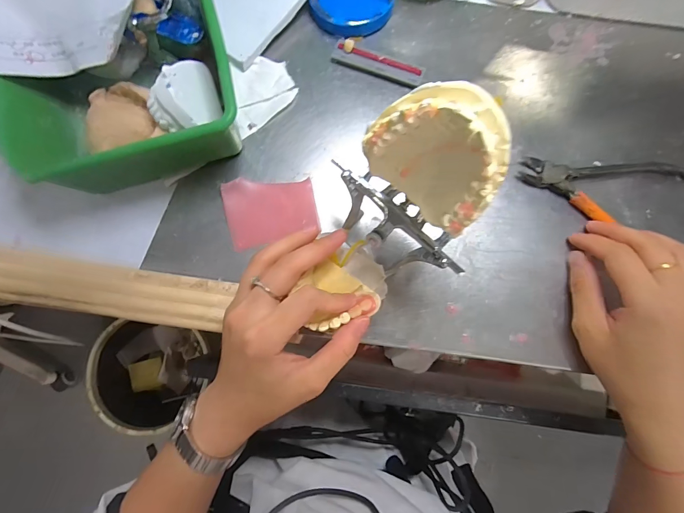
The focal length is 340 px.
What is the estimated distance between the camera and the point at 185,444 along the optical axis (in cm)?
24.5

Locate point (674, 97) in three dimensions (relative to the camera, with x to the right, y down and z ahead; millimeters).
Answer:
(302, -144, 312)

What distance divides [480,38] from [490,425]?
1138 mm

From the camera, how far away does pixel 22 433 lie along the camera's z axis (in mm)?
1154

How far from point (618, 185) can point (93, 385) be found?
96.3 centimetres

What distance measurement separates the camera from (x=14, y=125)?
0.23m

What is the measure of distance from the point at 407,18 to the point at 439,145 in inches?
9.45

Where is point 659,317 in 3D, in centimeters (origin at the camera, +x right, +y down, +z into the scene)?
(20.4, 3.9, 22.0)

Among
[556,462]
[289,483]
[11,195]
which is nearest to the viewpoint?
[11,195]

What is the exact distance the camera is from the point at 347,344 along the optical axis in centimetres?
23.6

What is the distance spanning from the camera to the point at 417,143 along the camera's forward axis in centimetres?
15.9

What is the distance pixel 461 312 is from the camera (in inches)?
10.98

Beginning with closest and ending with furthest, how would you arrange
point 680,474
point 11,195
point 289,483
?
1. point 680,474
2. point 11,195
3. point 289,483

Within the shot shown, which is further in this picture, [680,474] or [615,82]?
[615,82]

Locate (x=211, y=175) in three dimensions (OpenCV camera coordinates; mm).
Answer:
(-111, -69, 294)

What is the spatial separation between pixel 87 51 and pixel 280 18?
154 millimetres

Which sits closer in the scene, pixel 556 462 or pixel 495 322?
pixel 495 322

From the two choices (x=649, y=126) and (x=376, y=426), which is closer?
(x=649, y=126)

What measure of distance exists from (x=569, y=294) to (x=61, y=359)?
1290 mm

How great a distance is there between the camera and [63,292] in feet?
0.91

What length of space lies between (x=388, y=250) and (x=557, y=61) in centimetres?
23.6

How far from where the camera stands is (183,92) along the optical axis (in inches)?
9.98

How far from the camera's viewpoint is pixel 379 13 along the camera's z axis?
1.040 ft
